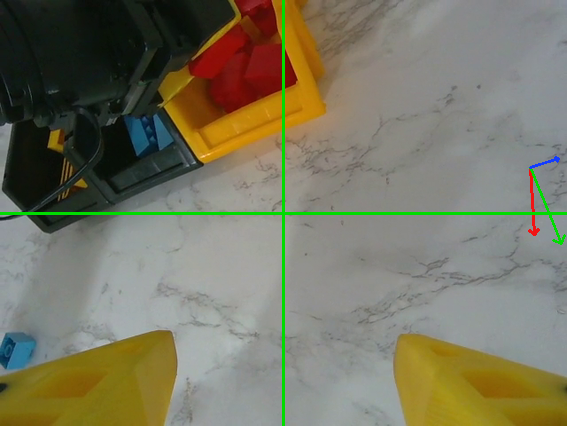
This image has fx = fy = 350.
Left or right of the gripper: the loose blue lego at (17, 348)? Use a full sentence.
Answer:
The side of the gripper that the loose blue lego at (17, 348) is on is the left.
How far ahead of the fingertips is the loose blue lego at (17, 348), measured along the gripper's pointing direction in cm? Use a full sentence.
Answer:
The forward distance from the fingertips along the gripper's axis to the loose blue lego at (17, 348) is 22.2 cm.
